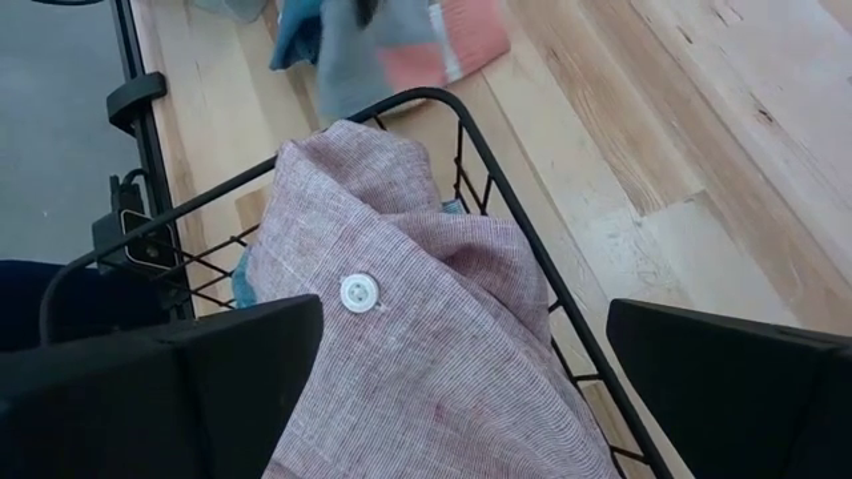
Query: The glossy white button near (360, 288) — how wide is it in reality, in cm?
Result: 1.3 centimeters.
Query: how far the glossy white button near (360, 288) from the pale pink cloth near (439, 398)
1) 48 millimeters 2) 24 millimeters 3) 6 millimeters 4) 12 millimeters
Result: 1
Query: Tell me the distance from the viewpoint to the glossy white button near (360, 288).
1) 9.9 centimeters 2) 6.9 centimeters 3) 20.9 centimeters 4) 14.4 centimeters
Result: 4
